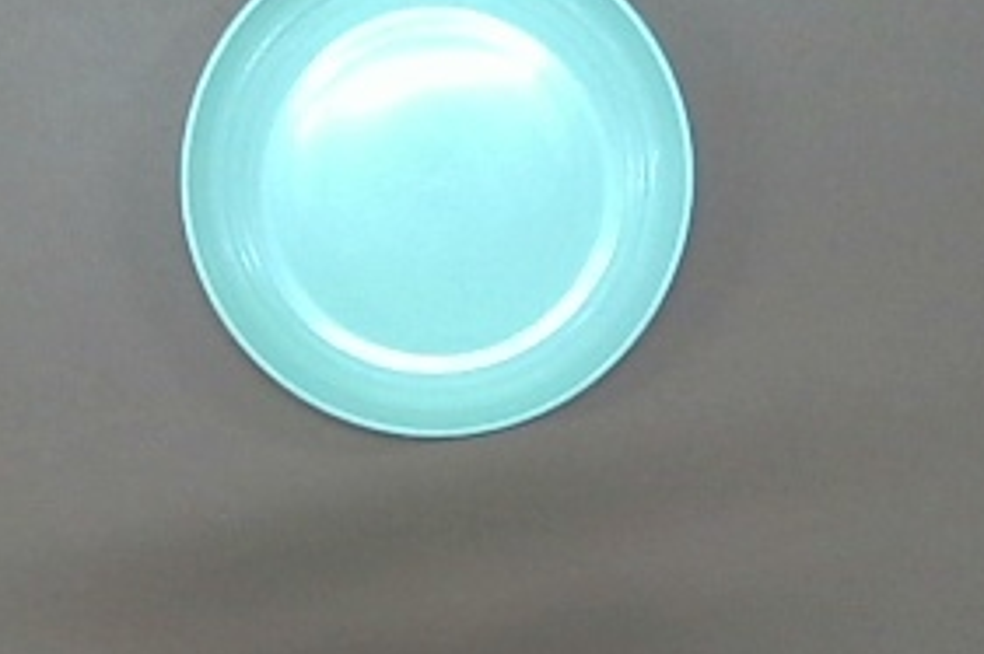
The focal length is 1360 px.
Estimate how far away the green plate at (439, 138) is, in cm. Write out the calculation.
Real size ~ 19.6 cm
Edge pixels: (183, 178), (691, 178)
Size in pixels = 691 - 183 = 508 px
Depth = focal length * real size / size in pixels = 1360 * 19.6 / 508 = 52.5 cm
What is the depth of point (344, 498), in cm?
56.6
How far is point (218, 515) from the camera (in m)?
0.567
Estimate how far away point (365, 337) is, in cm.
54.9
